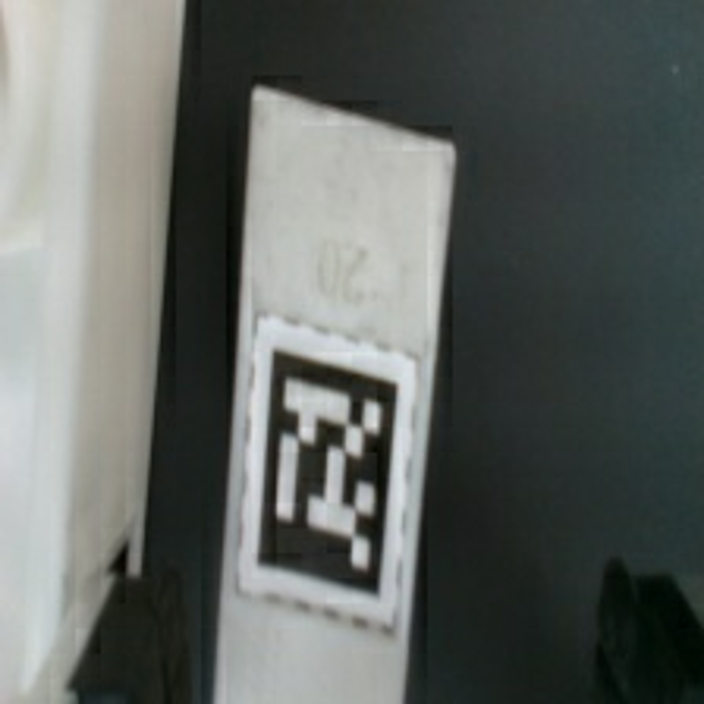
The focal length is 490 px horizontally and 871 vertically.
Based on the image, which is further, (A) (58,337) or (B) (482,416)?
(B) (482,416)

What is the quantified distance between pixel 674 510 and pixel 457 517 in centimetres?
4.7

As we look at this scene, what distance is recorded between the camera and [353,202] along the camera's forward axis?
0.073 m

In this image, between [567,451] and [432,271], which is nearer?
[432,271]

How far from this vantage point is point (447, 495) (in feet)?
0.356

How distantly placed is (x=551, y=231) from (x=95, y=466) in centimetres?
9.1

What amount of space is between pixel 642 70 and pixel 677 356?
0.034 metres

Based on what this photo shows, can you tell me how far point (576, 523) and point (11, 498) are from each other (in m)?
0.121

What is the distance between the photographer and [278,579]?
7.8cm

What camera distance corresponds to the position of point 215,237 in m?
0.104

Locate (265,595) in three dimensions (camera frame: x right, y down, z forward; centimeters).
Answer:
(-1.5, 2.2, 7.9)

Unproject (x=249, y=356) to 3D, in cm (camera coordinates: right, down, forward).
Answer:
(-1.6, 0.1, 7.6)

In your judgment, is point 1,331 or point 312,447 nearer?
point 312,447

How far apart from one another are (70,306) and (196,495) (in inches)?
1.68

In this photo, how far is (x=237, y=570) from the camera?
0.258 feet

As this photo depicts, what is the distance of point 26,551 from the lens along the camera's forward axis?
0.348 ft

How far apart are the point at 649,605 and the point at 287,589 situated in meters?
0.054

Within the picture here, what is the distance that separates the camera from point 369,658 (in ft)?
0.263

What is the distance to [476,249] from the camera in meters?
0.104

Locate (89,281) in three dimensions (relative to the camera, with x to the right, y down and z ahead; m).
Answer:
(-0.041, -0.006, 0.077)

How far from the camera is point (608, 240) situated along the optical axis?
103 mm
